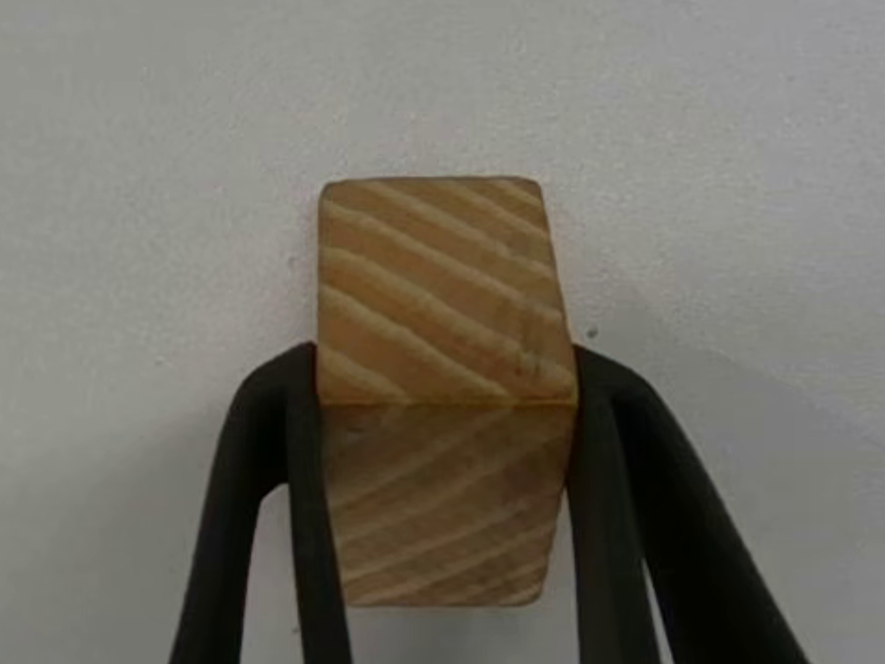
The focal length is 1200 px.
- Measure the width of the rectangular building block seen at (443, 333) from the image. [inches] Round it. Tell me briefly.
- Edge to edge, the rectangular building block seen at (443, 333) spans 1 inch.
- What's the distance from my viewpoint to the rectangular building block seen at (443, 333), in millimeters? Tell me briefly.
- Looking through the camera, the rectangular building block seen at (443, 333) is about 115 millimeters away.
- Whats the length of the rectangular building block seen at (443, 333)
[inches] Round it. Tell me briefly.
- At its longest, the rectangular building block seen at (443, 333) measures roughly 2 inches.
